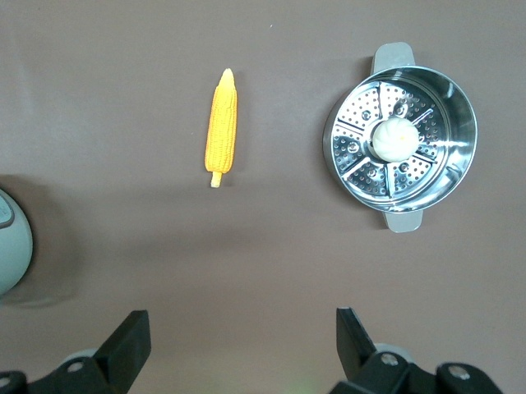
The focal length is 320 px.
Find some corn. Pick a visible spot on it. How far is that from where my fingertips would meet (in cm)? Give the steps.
Where the fingertips would meet: pixel (244, 313), depth ≈ 16.4 cm
Corn: pixel (223, 115), depth ≈ 54.8 cm
Forward = object depth - fingertip depth = 54.8 - 16.4 = 38.4 cm
Right of the fingertips ≈ -6.0 cm
Down from the fingertips ≈ -20.3 cm
Total distance = √(forward² + right² + down²) = √(38.4² + (-6.0)² + (-20.3)²) = 43.8 cm
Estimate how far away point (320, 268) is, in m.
0.634
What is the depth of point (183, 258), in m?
0.631
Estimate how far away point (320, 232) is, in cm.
62.1
